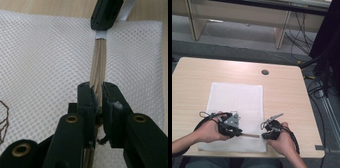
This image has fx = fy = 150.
(1) Give me the difference in range between the spot at pixel (16, 6) and the zipper at (97, 70), the first being farther. [cm] Format: JSON
Solution: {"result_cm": 5.6}
(2) Need to know the nearer one: the spot at pixel (47, 14) or the spot at pixel (73, 42). Format: JSON
Solution: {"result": "spot at pixel (73, 42)"}
(3) Taking the spot at pixel (21, 124) as the reference, how far behind it is the spot at pixel (99, 17) in depth in cm? Format: JSON
Solution: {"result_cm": 2.4}
(4) Checking: how far is the spot at pixel (127, 97) from the zipper at (97, 70) in cm? Format: JSON
Solution: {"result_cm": 4.2}
(5) What's the depth to the spot at pixel (100, 16) in cm? Format: JSON
Solution: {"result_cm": 17.0}
(6) Find the distance between the spot at pixel (127, 97) and the camera. [cm] Format: JSON
Solution: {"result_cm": 14.9}
(7) Next, the distance between the spot at pixel (73, 42) and the spot at pixel (99, 17). [cm] Format: JSON
Solution: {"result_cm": 4.1}
